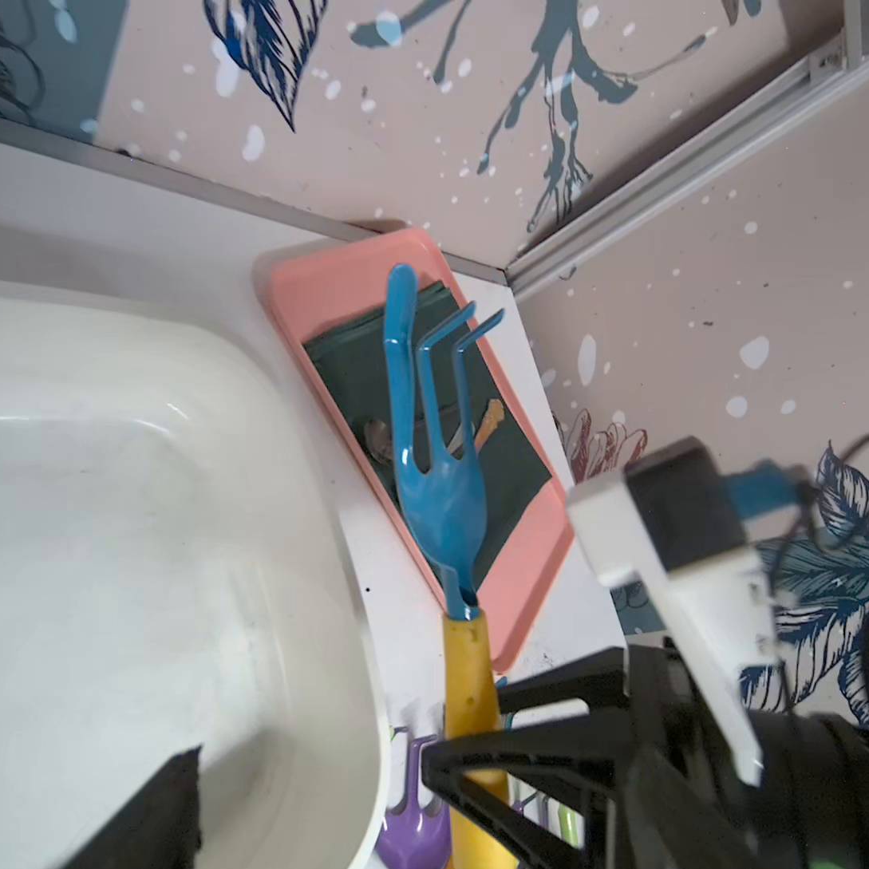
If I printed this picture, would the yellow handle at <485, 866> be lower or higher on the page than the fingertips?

Lower.

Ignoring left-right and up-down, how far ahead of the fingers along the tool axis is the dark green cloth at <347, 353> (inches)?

Around 15.1 in.

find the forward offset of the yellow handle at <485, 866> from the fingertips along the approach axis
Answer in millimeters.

Around 57 mm.

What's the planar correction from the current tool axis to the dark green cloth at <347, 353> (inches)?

Left 2.2 in, down 1.4 in.

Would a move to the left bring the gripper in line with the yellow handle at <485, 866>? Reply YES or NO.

NO.

